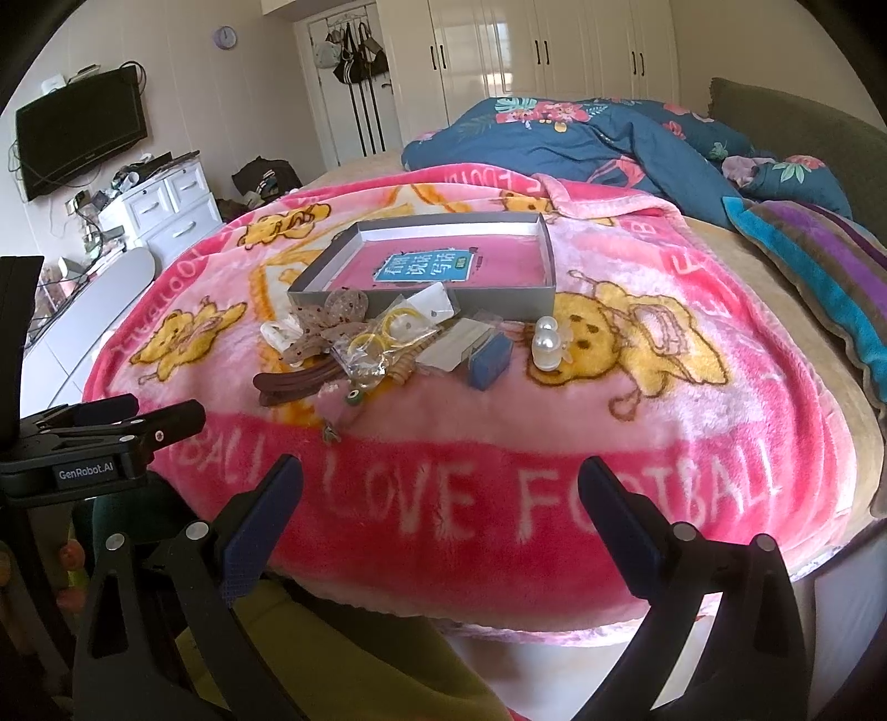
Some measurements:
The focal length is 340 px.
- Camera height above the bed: 21 centimeters.
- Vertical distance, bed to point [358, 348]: 2 centimeters.
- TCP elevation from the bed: 9 centimeters.
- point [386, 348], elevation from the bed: 2 centimeters.
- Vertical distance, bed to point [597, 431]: 0 centimeters.
